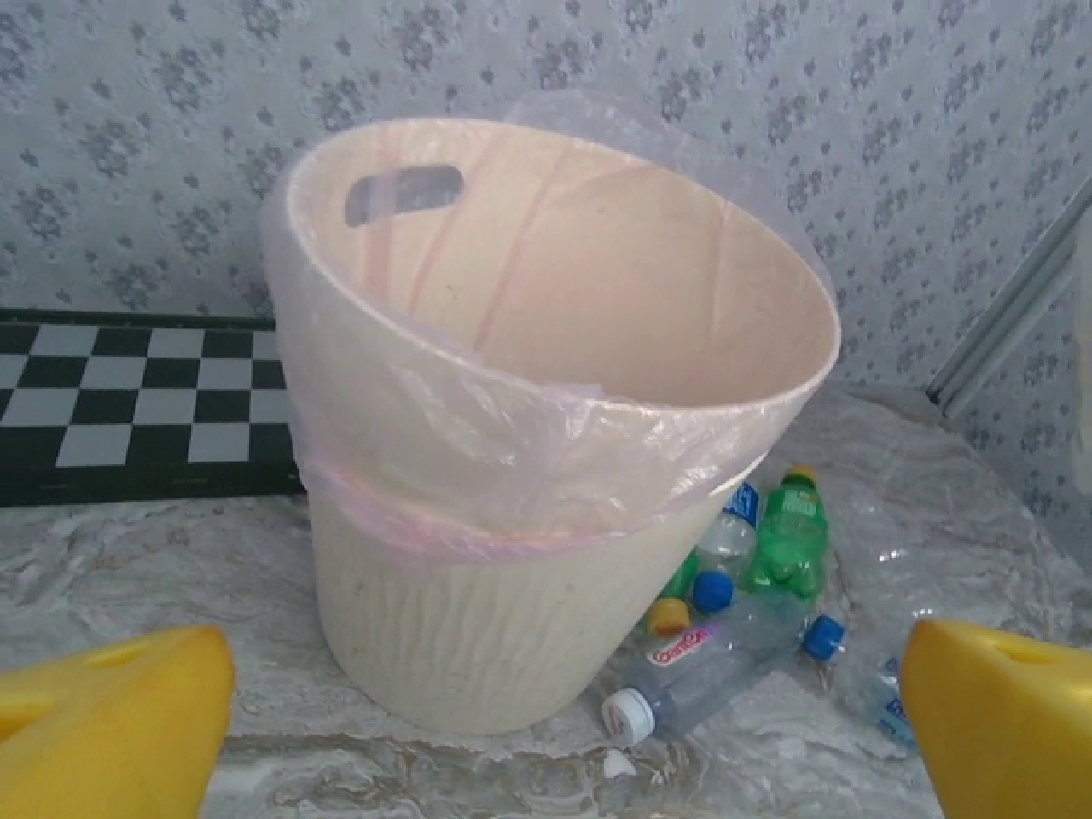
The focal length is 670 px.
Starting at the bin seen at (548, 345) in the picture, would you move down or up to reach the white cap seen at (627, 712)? Down
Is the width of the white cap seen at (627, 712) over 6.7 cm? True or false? False
